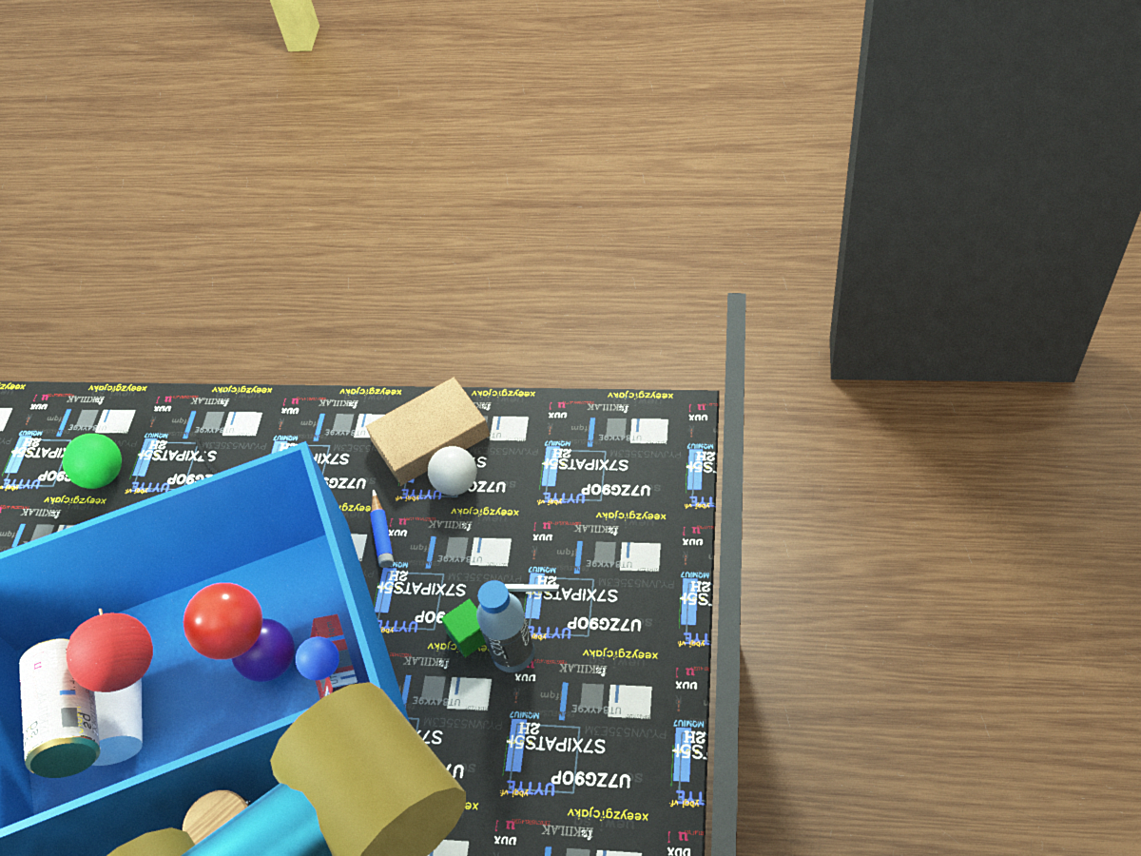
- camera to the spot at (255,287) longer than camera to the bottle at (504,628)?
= Yes
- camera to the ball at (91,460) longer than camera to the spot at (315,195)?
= No
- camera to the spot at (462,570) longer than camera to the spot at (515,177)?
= No
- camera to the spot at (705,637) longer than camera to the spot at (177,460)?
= No
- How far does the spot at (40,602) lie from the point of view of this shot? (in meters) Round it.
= 1.3
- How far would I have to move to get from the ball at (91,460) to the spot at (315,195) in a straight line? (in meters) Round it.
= 1.5
